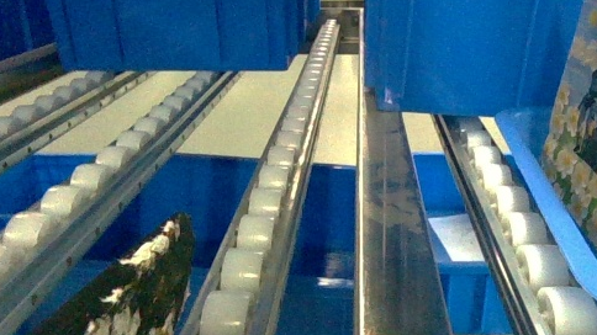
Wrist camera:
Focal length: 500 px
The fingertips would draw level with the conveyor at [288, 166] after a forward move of 0.253 m.
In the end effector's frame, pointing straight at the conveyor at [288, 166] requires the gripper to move down.
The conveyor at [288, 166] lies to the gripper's left.
